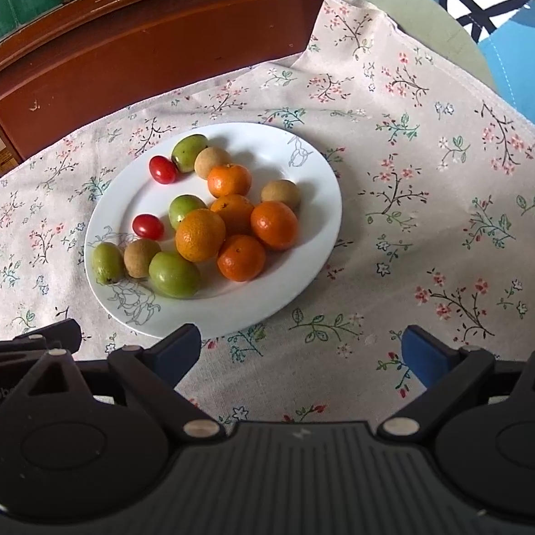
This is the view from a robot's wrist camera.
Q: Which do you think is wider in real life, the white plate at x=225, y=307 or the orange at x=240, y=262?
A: white plate
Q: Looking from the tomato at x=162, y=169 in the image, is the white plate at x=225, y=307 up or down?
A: down
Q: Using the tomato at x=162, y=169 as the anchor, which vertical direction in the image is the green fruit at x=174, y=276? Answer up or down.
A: down
